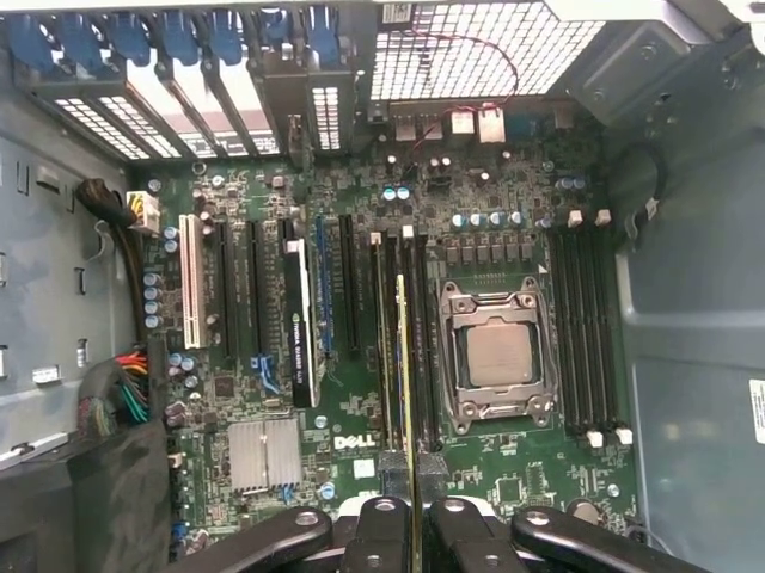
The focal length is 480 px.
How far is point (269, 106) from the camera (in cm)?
24.2
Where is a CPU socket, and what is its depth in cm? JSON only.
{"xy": [495, 334], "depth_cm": 31.6}
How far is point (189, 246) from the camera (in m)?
0.301
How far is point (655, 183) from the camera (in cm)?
28.7
